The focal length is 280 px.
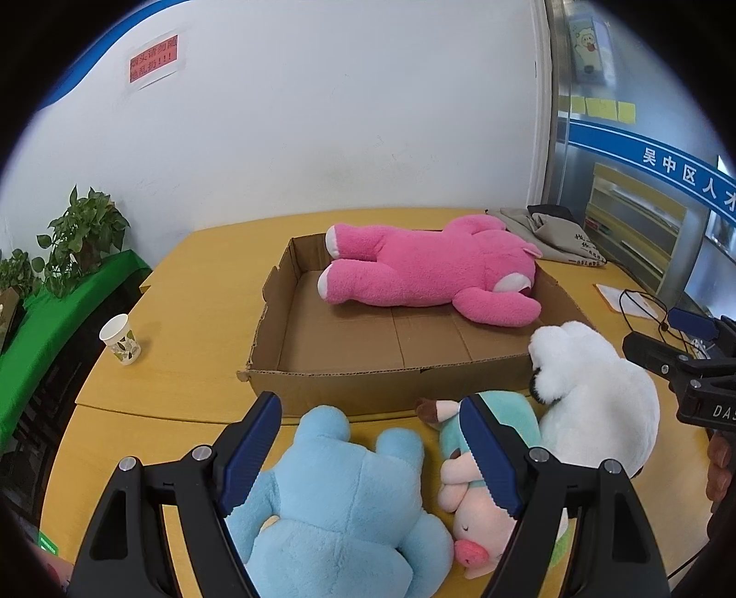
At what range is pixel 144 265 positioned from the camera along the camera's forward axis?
913mm

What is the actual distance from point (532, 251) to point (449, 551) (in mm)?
427

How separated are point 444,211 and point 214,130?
0.832 meters

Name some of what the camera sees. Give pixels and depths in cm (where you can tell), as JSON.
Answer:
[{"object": "white plush", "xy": [597, 395], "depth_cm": 18.1}, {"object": "paper cup", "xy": [120, 339]}, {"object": "pink plush bear", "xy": [428, 271], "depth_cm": 40.8}, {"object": "shallow cardboard box", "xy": [377, 375], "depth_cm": 25.8}, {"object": "grey cloth bag", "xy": [552, 235], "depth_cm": 63.9}, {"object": "small pink-and-teal plush", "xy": [473, 497], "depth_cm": 17.9}]

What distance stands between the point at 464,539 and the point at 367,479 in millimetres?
99

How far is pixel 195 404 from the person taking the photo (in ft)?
1.036

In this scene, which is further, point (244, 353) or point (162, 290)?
point (162, 290)

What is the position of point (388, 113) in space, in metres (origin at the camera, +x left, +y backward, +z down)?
(-0.060, -0.718, -0.640)

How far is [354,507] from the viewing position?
0.522 feet

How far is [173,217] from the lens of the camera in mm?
828

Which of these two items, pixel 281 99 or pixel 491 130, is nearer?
pixel 281 99

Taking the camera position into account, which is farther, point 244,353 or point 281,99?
point 281,99

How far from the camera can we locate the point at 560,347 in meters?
0.230

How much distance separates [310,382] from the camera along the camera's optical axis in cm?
25.7

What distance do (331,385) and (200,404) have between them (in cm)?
20.5

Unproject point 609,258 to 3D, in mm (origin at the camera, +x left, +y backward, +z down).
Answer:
(-810, -685, -202)

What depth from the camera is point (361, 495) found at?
0.546 feet

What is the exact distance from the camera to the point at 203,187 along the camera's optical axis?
787mm
